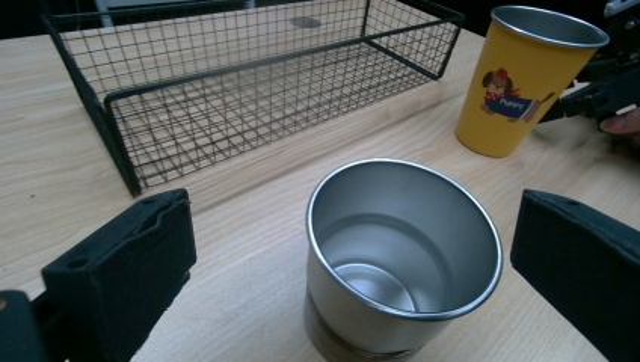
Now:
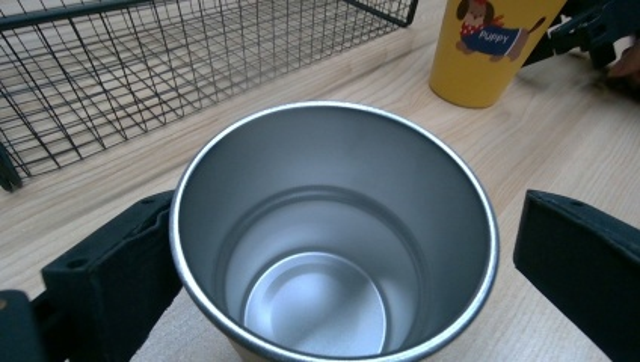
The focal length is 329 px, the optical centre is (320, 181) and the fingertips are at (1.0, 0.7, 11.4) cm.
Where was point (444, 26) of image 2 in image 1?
[471, 89]
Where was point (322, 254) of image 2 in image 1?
[371, 266]
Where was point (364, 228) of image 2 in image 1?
[406, 249]
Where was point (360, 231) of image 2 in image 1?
[402, 251]
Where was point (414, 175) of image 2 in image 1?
[447, 211]
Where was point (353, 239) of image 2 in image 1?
[396, 257]
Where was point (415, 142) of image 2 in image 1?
[450, 189]
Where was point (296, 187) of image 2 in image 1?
[363, 213]
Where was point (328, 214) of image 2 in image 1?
[381, 235]
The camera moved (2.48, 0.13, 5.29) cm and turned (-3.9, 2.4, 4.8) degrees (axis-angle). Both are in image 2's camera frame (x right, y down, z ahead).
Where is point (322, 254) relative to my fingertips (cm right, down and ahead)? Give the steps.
In image 1: (371, 266)
Lens distortion: small
With the camera's turn undone = (371, 266) rotated by (3.9, -2.4, -4.8) degrees = (362, 238)
Parallax in x = 362 − 322 = 40 px
Pixels from centre = 362 − 320 = 42 px
Depth = (focal length × move right − pixels from centre × move ahead) ÷ parallax = (329 × 2.48 − 42 × 5.29) ÷ 40 = (815.92 − 222.18) ÷ 40 = 593.74 ÷ 40 = 14.8 cm
Right of the camera = (x − centre x) × depth ÷ focal length = (322 − 320) × 14.8 ÷ 329 = 0.1 cm
Down from the camera = (y − centre y) × depth ÷ focal length = (254 − 181) × 14.8 ÷ 329 = 3.3 cm
Offset = (right, down, depth) − fingertips = (0.1, 3.3, 14.8) − (1.0, 0.7, 11.4) = (-0.9, 2.6, 3.4) cm
Between the fingers? no
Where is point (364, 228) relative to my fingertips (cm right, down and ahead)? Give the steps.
In image 1: (406, 249)
Lens distortion: small
With the camera's turn undone = (406, 249) rotated by (3.9, -2.4, -4.8) degrees = (395, 219)
Parallax in x = 395 − 364 = 31 px
Pixels from centre = 395 − 320 = 75 px
Depth = (focal length × move right − pixels from centre × move ahead) ÷ parallax = (329 × 2.48 − 75 × 5.29) ÷ 31 = (815.92 − 396.75) ÷ 31 = 419.17 ÷ 31 = 13.5 cm
Right of the camera = (x − centre x) × depth ÷ focal length = (364 − 320) × 13.5 ÷ 329 = 1.8 cm
Down from the camera = (y − centre y) × depth ÷ focal length = (228 − 181) × 13.5 ÷ 329 = 1.9 cm
Offset = (right, down, depth) − fingertips = (1.8, 1.9, 13.5) − (1.0, 0.7, 11.4) = (0.8, 1.2, 2.1) cm
Between the fingers? no
